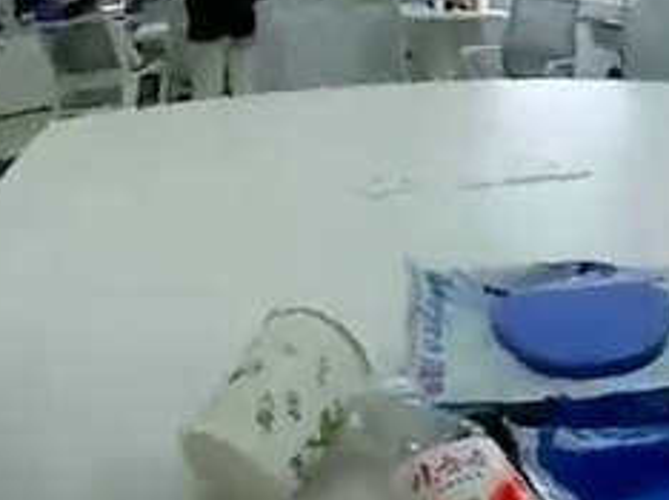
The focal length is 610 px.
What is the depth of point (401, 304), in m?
0.433
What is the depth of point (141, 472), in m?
0.290
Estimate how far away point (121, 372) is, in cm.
36.6
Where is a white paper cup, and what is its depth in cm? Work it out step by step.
Pixel: (273, 418)
Endpoints: (229, 374), (327, 444)
Size in the image = √((327 - 229)² + (444 - 374)²) = 120 px
Real size ≈ 5.4 cm
Distance from the camera = focal length · real size / size in the image = 610 · 5.4 / 120 = 27.4 cm
